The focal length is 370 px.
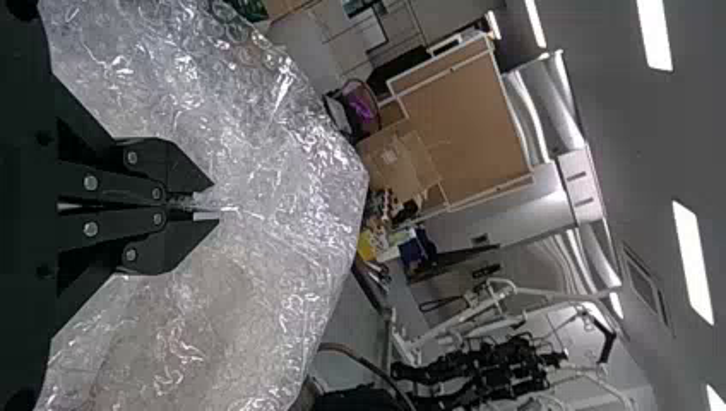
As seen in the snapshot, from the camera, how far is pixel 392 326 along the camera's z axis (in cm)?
332.1

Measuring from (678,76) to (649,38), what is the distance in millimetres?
324

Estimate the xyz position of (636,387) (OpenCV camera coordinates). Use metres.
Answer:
(3.845, 2.652, 5.305)

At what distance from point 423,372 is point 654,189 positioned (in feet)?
8.855

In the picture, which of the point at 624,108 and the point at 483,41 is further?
the point at 624,108

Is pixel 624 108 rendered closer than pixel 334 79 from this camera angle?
No

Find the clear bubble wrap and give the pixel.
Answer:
(257, 161)

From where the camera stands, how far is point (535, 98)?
384.3 cm

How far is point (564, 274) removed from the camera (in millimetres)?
5202

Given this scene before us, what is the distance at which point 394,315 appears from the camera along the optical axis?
3487 mm

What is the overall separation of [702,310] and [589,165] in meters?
1.637

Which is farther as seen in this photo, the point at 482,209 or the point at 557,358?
the point at 482,209

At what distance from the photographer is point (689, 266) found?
324.3 centimetres

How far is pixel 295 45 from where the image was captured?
2914 millimetres

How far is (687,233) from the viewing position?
10.107 ft

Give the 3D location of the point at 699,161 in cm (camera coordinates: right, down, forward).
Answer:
(237.8, -30.2, 265.3)

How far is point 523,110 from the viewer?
389.0cm

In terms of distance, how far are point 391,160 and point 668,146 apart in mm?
2576
